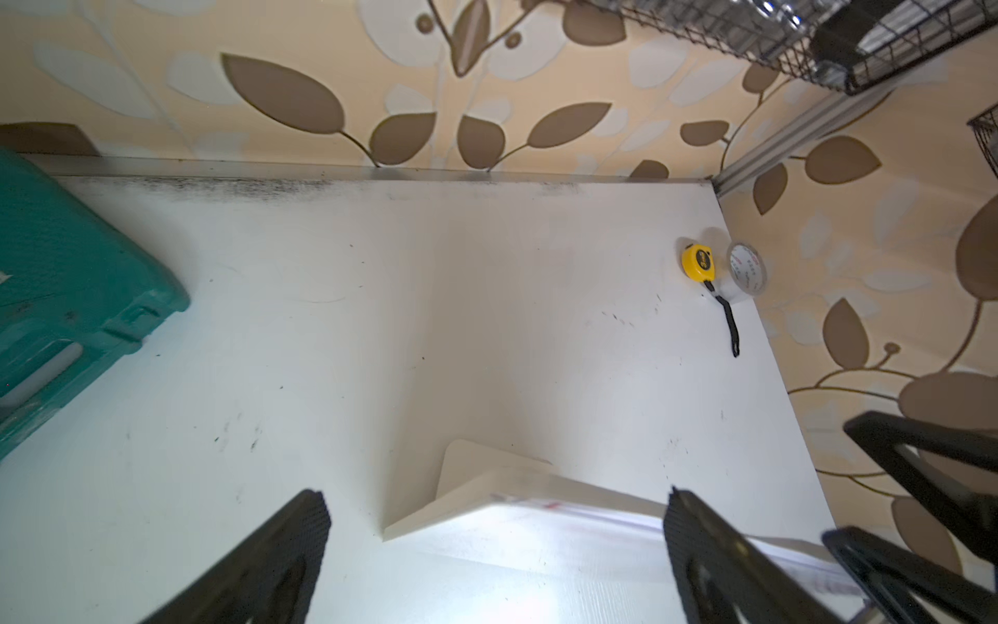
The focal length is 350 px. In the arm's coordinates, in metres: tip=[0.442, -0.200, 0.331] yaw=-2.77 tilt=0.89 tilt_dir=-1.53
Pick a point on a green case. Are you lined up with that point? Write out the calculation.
Green case: at (88, 293)
Where the gripper would land if lowered straight down: (388, 465)
Gap right in the picture ≈ -0.250 m
Gap up in the picture ≈ 0.125 m
Picture right, in the arm's axes = (cos(yaw), sin(yaw)) = (cos(-2.77), sin(-2.77)) = (-0.932, -0.363)
Picture up, in the arm's axes = (-sin(yaw), cos(yaw)) = (0.363, -0.932)
Move = gap right × picture right + gap up × picture up = -0.250 × (-0.932, -0.363) + 0.125 × (0.363, -0.932) = (0.278, -0.026) m
New position = tip + move = (0.442, -0.200) + (0.278, -0.026) = (0.720, -0.226) m
Distance to move = √(0.278² + (-0.026)²) = 0.279 m
Lined up (within 0.02 m)? 0.279 ≥ 0.02, so no
